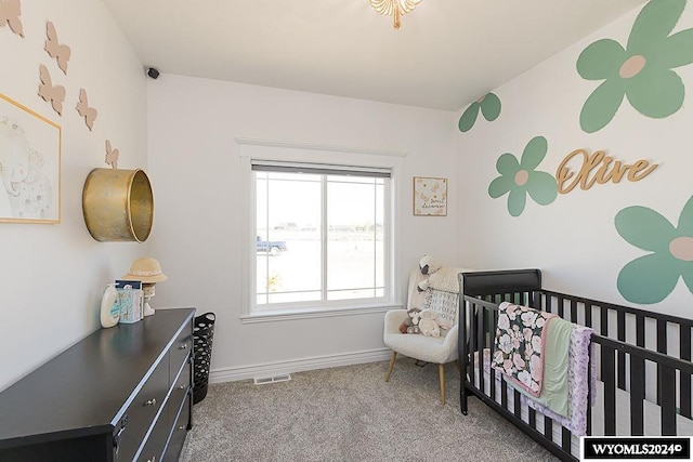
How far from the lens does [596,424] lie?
5.11 feet

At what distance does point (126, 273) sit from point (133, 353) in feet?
3.17

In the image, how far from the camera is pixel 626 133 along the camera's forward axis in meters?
1.90

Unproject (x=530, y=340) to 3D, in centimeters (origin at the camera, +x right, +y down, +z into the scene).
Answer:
(93, 55, 164)

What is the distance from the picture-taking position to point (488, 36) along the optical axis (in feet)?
6.74

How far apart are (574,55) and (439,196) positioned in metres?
1.50

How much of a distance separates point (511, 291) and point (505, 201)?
0.83 m

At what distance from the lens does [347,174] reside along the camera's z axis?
3.03 metres

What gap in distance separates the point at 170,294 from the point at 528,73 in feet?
10.8

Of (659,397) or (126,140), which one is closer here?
(659,397)

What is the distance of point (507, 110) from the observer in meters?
2.71

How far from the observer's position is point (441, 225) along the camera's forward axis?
329cm

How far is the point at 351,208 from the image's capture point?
310cm

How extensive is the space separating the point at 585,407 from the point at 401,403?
1197 millimetres

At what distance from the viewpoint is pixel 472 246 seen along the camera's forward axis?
123 inches

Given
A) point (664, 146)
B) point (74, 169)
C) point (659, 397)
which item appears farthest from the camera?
point (664, 146)

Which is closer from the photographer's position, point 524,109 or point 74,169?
point 74,169

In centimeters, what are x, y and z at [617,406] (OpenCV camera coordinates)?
(144, 93, 172)

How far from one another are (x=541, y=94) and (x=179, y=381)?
119 inches

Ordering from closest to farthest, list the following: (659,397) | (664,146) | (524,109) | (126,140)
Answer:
(659,397) → (664,146) → (126,140) → (524,109)

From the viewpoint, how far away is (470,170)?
3.15 m

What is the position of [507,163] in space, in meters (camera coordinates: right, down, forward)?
(1.35, -0.57, 2.72)

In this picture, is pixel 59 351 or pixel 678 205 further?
pixel 678 205
